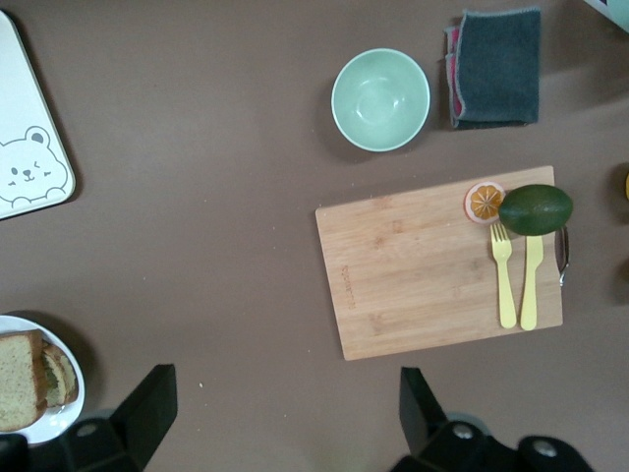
| gripper tip distance to the orange slice near (484, 199) | 444 millimeters |
| gripper tip distance to the green bowl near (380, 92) | 427 millimeters |
| gripper tip distance to the cutting board near (411, 265) | 412 millimeters |
